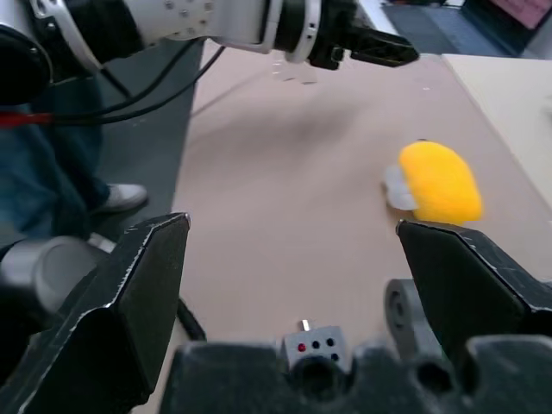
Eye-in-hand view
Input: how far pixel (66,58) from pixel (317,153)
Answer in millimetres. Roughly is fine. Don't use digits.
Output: two hundred thirty-nine millimetres
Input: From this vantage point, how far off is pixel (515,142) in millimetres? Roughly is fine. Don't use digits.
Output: four hundred twenty-four millimetres
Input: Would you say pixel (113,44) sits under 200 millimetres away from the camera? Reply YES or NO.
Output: NO
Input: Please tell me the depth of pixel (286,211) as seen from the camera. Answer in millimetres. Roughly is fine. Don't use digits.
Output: three hundred thirteen millimetres
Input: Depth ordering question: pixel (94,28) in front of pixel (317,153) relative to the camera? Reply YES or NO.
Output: YES
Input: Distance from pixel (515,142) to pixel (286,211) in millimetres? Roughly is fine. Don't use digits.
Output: three hundred twenty-four millimetres
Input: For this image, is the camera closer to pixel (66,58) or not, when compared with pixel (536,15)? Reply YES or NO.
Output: YES
